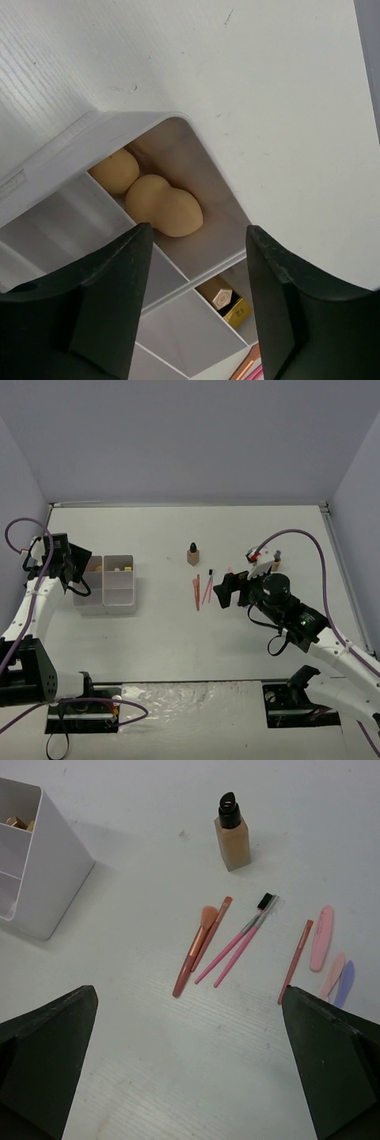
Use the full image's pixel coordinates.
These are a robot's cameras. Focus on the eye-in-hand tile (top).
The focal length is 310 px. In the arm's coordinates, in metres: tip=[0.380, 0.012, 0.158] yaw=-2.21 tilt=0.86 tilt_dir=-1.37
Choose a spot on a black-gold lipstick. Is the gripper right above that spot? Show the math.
Black-gold lipstick: at (228, 301)
Going straight down, the gripper lands at: (134, 196)
Gap right in the picture ≈ 0.048 m
Gap up in the picture ≈ -0.079 m
Picture right, in the arm's axes = (cos(yaw), sin(yaw)) = (cos(-2.21), sin(-2.21)) = (-0.597, -0.803)
Picture up, in the arm's axes = (-sin(yaw), cos(yaw)) = (0.803, -0.597)
Move = gap right · picture right + gap up · picture up = 0.048 · (-0.597, -0.803) + (-0.079) · (0.803, -0.597) = (-0.092, 0.009) m
Goal = tip + move = (0.380, 0.012) + (-0.092, 0.009) = (0.288, 0.021) m
Length of the move = √((-0.092)² + 0.009²) = 0.092 m
Lined up (within 0.02 m)? 0.092 ≥ 0.02, so no
